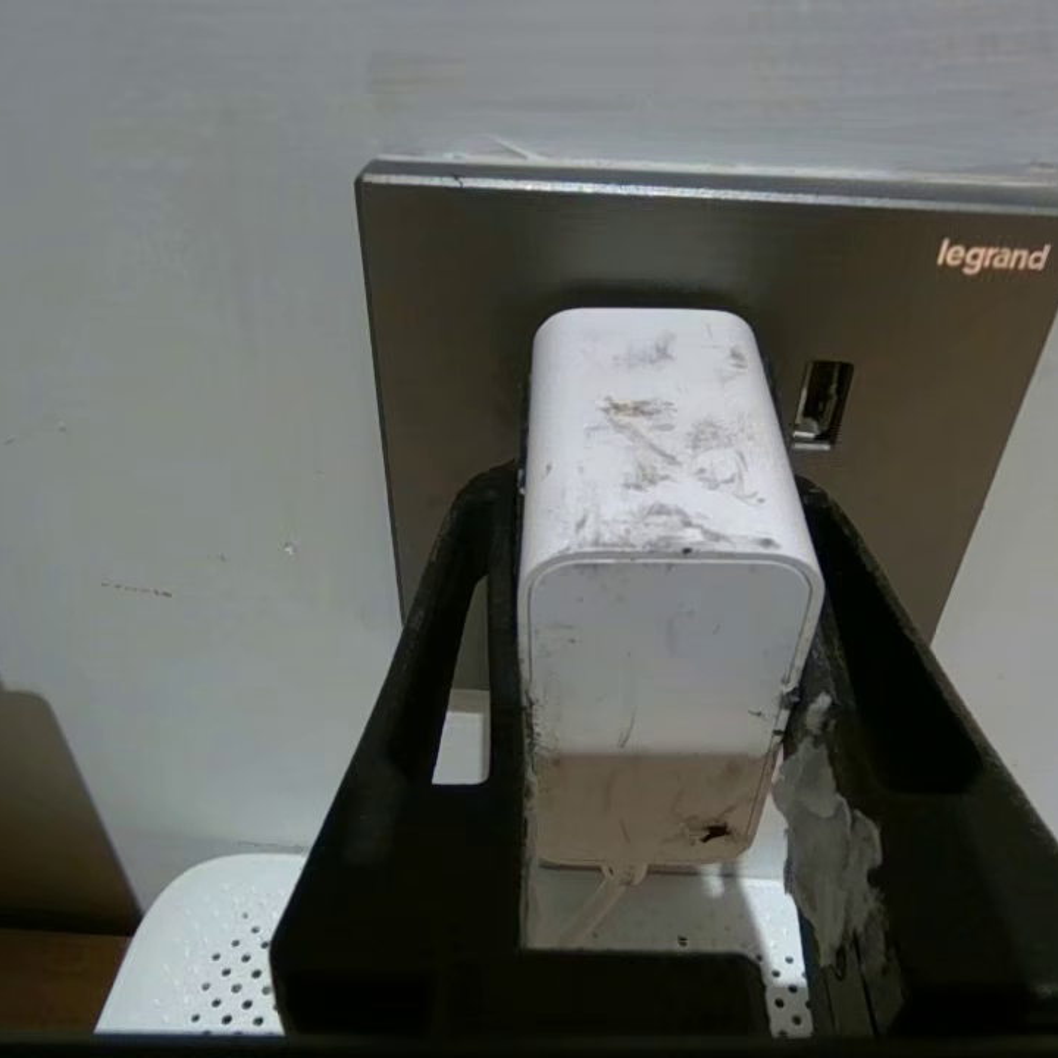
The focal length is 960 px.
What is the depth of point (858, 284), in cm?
12.1
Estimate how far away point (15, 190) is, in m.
0.13
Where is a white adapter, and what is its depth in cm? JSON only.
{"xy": [667, 553], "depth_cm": 9.2}
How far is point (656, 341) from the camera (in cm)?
11.7
